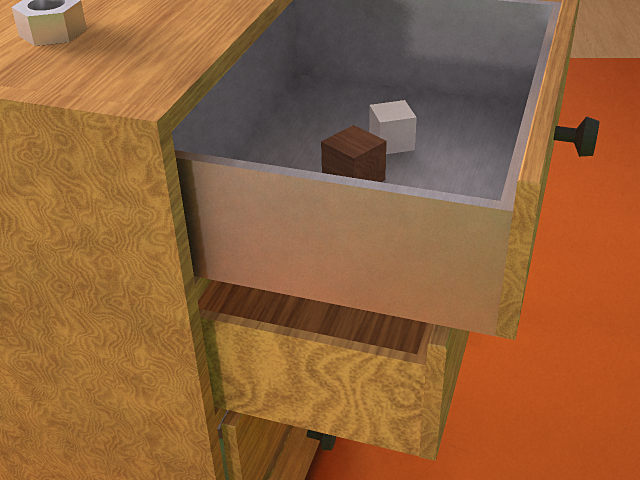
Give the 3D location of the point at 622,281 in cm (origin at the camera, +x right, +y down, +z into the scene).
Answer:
(42.1, 5.8, 114.6)

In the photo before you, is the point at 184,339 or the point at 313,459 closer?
the point at 184,339

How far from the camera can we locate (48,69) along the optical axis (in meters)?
0.508

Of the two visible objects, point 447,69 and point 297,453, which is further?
point 297,453

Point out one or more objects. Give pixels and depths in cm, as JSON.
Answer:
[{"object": "block", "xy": [393, 125], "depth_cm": 64.4}]

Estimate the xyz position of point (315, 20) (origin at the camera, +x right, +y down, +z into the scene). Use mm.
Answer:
(-4, -197, 738)

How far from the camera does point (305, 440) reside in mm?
854

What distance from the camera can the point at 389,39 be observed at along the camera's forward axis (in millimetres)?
727

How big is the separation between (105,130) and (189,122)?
112mm

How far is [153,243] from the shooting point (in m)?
0.508

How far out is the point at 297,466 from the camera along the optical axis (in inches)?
33.08

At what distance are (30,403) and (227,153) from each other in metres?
0.257

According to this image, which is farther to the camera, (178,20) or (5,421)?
(5,421)

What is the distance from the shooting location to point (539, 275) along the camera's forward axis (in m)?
1.161

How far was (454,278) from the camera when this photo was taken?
1.574ft

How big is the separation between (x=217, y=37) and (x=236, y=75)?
0.320 feet

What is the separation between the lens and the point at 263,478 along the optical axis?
0.748 meters

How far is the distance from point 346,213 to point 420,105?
0.276 metres
